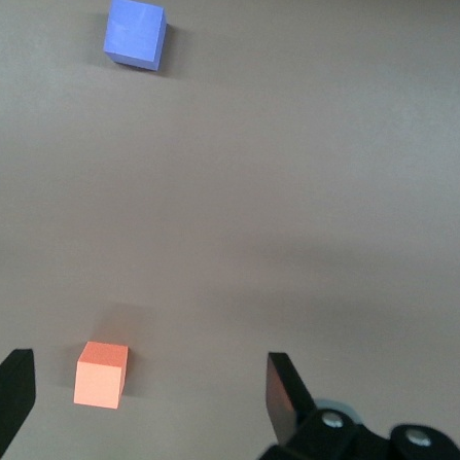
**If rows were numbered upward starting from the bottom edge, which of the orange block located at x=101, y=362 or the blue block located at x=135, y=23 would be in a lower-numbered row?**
the orange block

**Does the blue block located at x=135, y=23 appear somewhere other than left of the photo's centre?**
no

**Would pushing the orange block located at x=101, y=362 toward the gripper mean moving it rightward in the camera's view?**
yes

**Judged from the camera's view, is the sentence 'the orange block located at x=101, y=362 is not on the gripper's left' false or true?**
false

